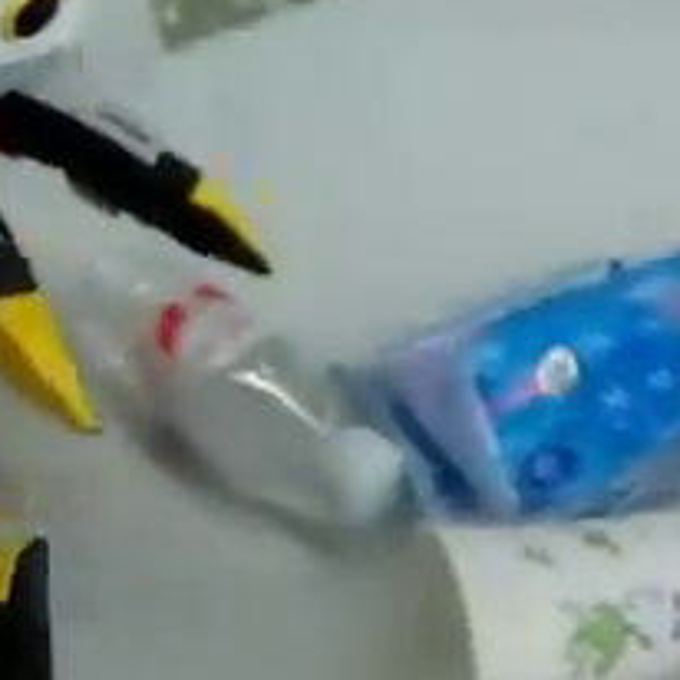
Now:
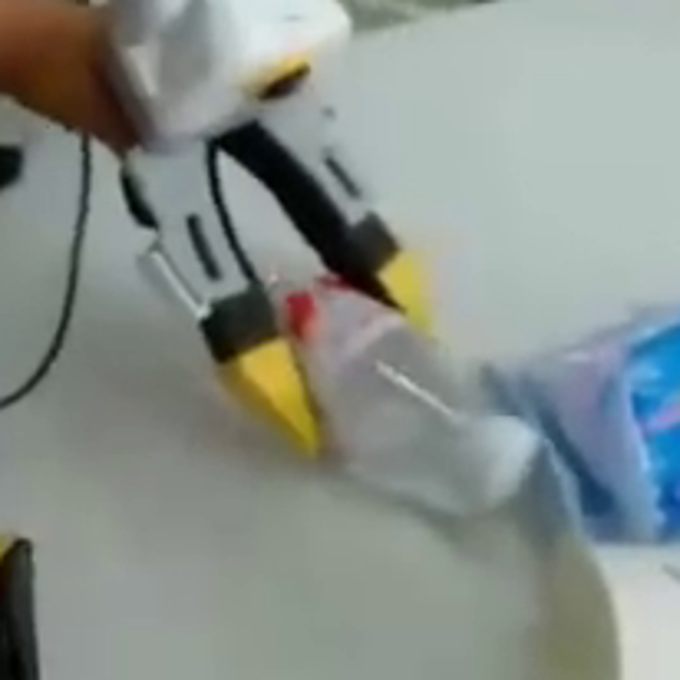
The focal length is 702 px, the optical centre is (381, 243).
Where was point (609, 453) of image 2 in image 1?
[459, 436]
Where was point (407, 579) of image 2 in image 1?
[274, 575]
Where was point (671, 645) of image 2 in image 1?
[528, 622]
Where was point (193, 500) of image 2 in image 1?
[64, 512]
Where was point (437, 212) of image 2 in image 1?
[287, 209]
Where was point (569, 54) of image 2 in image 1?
[424, 43]
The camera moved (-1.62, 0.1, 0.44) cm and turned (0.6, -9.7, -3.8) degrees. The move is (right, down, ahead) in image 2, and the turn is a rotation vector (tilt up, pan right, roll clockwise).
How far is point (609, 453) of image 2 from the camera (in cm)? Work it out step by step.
Same point in image 1: (459, 436)
Lens distortion: too large to triangulate
Estimated depth ≈ 23.1 cm
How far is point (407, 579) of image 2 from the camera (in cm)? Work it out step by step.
Same point in image 1: (274, 575)
Lens distortion: too large to triangulate
Estimated depth ≈ 23.0 cm
